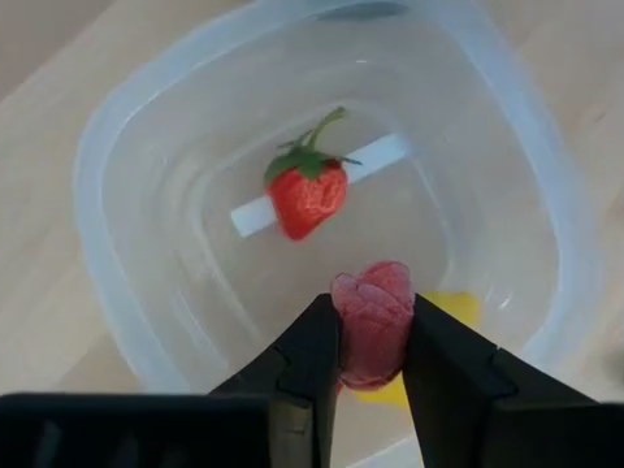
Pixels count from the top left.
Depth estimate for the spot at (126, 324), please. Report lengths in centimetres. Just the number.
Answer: 17.8
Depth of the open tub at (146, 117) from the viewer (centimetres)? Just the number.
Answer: 18.2
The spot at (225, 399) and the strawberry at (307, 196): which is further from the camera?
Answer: strawberry at (307, 196)
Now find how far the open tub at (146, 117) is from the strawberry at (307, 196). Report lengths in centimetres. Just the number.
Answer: 8.2
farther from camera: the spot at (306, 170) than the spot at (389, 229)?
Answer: No
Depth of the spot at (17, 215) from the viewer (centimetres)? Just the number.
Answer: 17.2
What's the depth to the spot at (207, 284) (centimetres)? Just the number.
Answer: 18.5
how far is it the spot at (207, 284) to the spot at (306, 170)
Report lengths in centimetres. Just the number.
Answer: 6.8
